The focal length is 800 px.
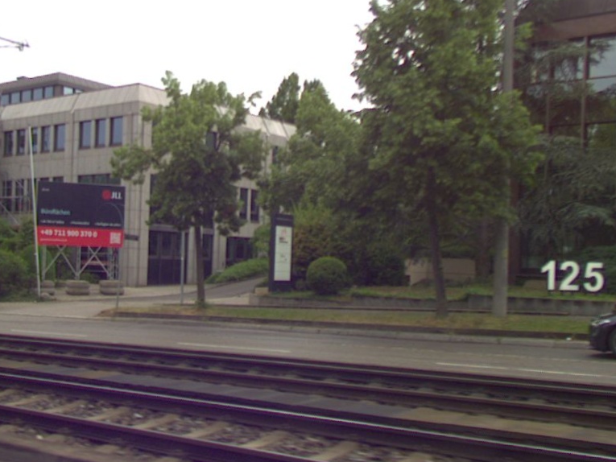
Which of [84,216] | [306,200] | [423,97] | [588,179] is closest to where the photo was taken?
[423,97]

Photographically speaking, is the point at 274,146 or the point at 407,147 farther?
the point at 274,146

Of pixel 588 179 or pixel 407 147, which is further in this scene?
pixel 588 179

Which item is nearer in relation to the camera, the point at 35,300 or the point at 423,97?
the point at 423,97

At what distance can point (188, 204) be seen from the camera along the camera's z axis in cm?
2519

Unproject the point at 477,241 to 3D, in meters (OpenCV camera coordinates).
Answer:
(6.37, 0.41, 32.76)

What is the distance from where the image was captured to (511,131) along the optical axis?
21.5m

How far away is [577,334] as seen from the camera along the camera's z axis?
66.3ft

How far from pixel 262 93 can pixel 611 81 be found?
13.8m

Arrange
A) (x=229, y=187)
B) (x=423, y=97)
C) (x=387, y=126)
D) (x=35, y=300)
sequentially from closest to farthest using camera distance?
(x=423, y=97) → (x=387, y=126) → (x=229, y=187) → (x=35, y=300)

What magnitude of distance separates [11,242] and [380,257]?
79.7 feet

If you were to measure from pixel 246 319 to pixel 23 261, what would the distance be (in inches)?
801

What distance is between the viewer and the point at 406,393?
8933 mm

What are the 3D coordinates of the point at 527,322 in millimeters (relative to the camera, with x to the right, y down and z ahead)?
(5546, 2314, 22088)

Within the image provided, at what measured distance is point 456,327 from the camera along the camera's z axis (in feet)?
71.5

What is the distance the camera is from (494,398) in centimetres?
979

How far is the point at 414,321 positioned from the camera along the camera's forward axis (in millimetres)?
22794

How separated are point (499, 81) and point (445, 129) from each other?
150 inches

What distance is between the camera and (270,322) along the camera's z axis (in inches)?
966

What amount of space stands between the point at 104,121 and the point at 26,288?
42.9ft

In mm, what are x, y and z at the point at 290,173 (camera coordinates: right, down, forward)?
(-1008, -2864, 42064)

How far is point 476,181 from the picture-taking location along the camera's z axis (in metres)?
21.0

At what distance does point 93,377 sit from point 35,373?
0.96 metres
